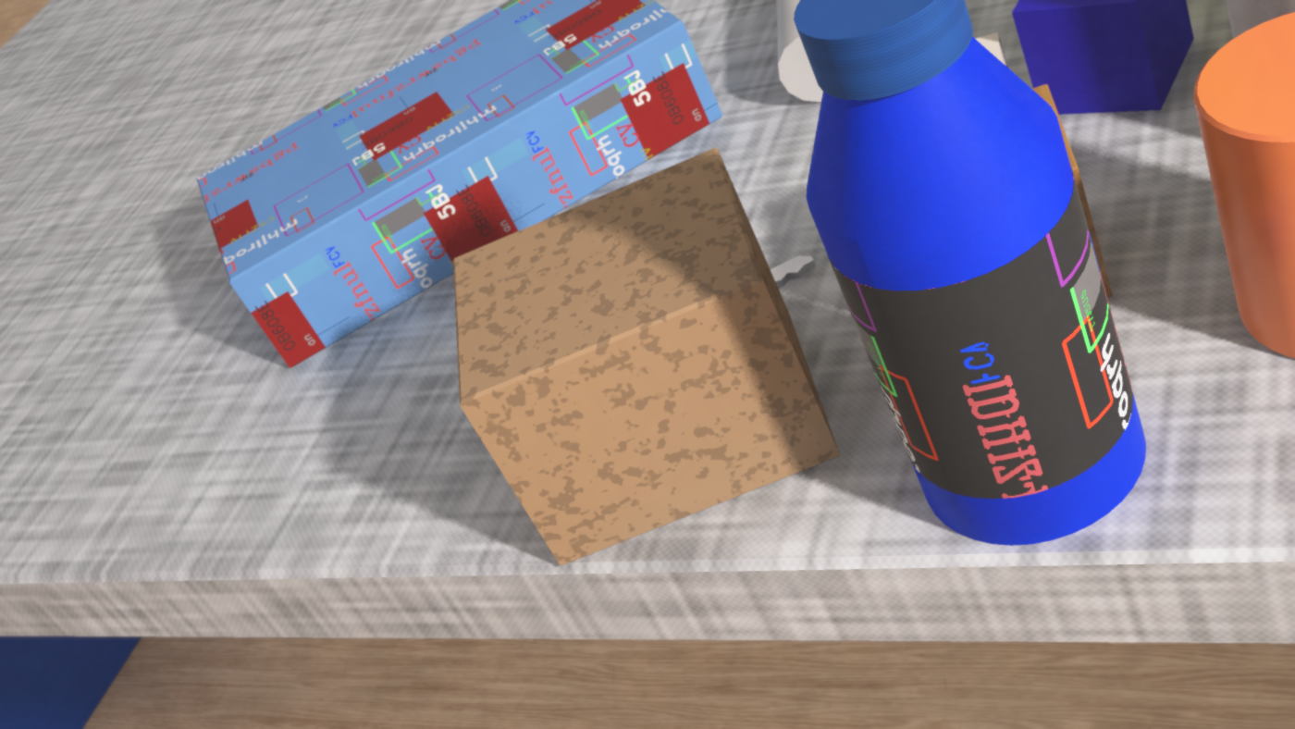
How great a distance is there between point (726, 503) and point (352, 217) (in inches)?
7.02

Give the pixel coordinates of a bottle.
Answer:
(968,271)

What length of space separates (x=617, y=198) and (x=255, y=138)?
0.322 meters

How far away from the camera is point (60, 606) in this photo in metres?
0.484

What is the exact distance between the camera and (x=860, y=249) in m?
0.294

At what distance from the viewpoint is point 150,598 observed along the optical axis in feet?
1.517

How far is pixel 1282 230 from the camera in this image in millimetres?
320

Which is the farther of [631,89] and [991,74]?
[631,89]

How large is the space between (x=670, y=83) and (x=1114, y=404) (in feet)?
0.762

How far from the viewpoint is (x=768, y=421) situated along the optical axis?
368mm

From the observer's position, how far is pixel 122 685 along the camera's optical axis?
66.26 inches

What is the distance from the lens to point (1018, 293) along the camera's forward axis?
0.294 meters

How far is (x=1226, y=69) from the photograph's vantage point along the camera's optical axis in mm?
329

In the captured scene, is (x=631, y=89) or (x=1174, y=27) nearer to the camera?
(x=1174, y=27)

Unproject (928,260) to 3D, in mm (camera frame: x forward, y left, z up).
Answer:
(288, -52, 19)

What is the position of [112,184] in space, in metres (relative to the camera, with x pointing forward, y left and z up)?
(0.693, 0.238, 0.080)

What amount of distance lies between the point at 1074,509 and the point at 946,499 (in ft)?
0.088

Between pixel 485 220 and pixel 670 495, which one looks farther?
pixel 485 220
